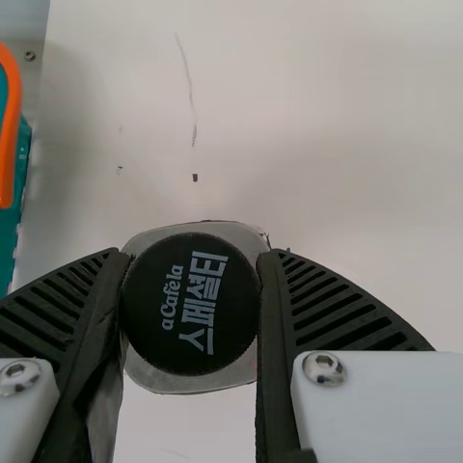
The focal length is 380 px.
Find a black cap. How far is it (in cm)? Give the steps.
Pixel: (191, 294)
Endpoints: (183, 374), (196, 233)
Apparent size = √((196 - 183)² + (374 - 233)²) = 142 px
Actual size ≈ 3.7 cm
Depth = focal length · actual size / apparent size = 380 · 3.7 / 142 = 9.9 cm
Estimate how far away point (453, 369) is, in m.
0.066
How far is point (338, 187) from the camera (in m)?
0.301
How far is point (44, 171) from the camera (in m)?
0.288
